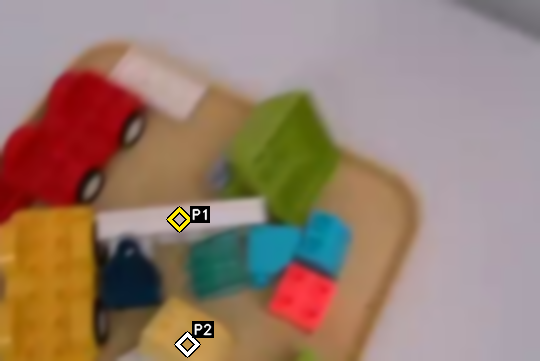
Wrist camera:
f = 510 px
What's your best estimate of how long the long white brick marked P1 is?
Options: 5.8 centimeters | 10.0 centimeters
10.0 centimeters
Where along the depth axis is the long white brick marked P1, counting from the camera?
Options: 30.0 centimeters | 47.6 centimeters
30.0 centimeters
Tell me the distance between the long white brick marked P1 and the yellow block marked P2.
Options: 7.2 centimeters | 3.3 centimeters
7.2 centimeters
